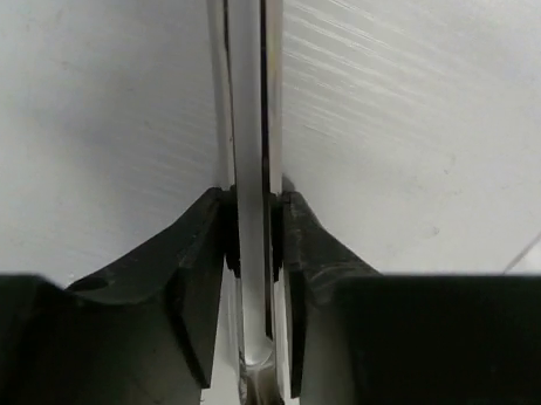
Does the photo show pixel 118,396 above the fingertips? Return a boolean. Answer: false
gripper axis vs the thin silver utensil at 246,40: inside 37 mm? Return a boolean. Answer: false
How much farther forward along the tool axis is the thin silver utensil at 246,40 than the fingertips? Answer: roughly 18 mm
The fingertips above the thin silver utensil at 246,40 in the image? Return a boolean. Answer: false
